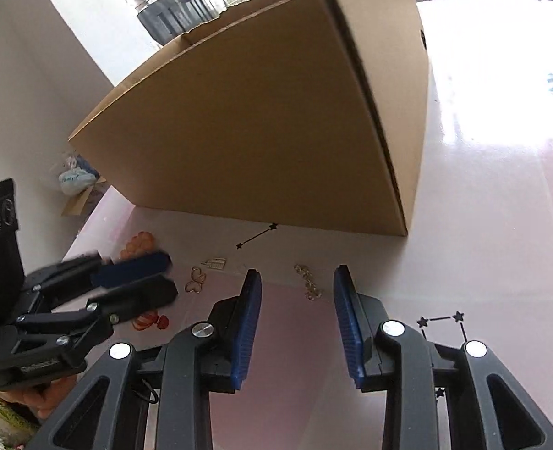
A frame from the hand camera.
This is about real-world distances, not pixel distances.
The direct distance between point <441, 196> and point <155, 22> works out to 1395 mm.
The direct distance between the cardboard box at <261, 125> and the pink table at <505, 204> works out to 118 mm.
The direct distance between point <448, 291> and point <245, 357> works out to 84 mm.
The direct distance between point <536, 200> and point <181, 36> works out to 416 mm.
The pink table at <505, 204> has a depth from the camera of 103 mm.
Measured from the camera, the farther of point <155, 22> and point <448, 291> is point <155, 22>.
